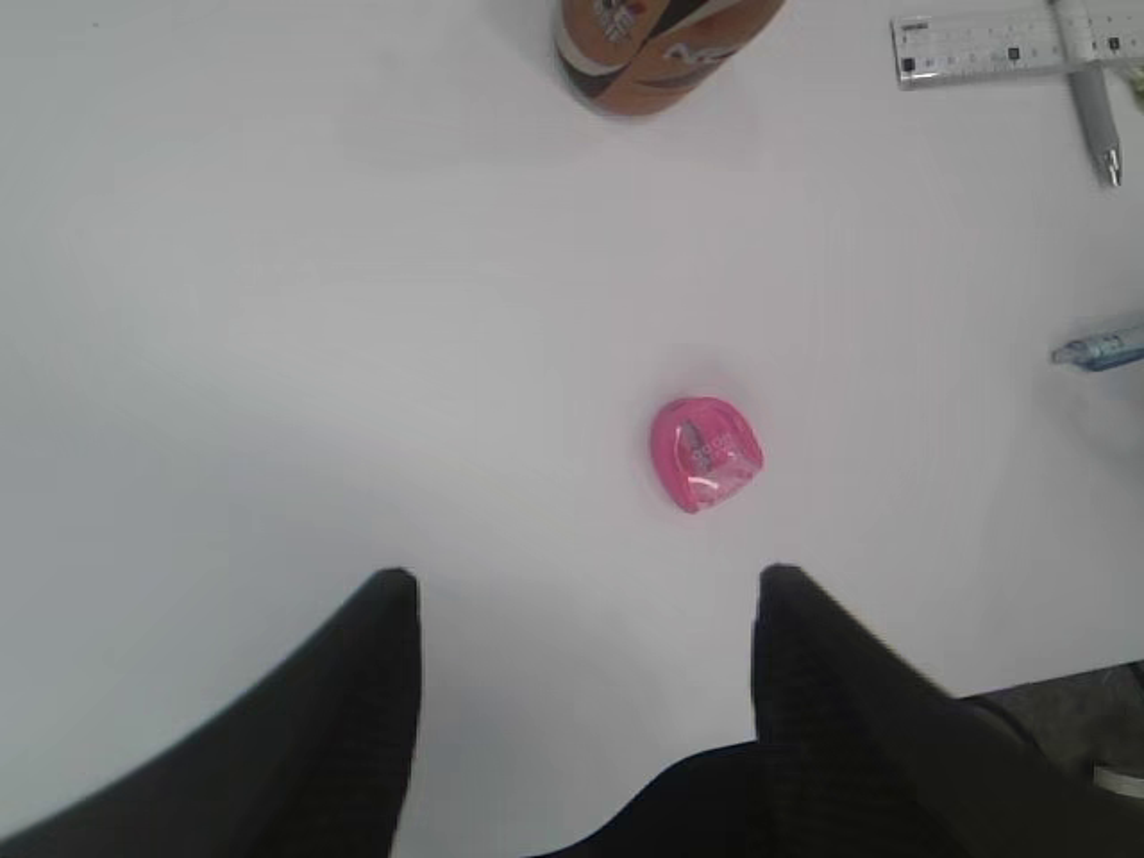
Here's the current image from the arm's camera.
How much jaw opening does the pink pencil sharpener at (706,456) require?

3.9 cm

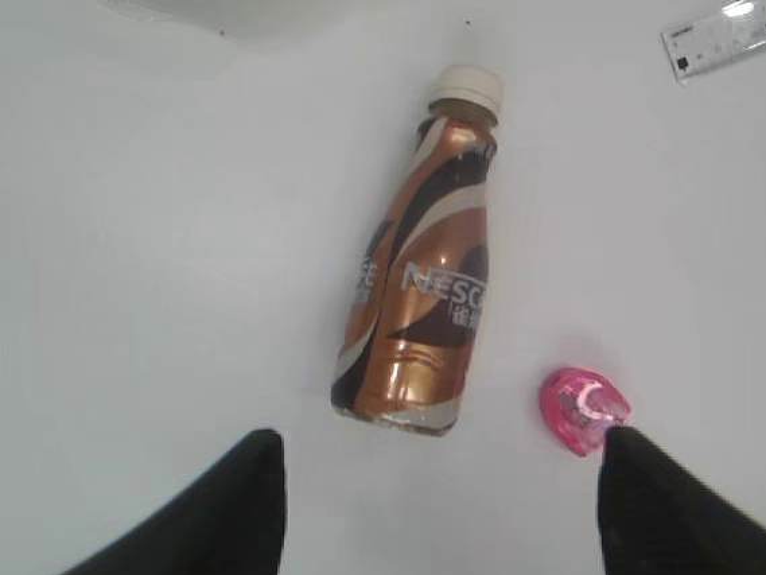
How much jaw opening does the bottle at (424,302) require?

5.2 cm

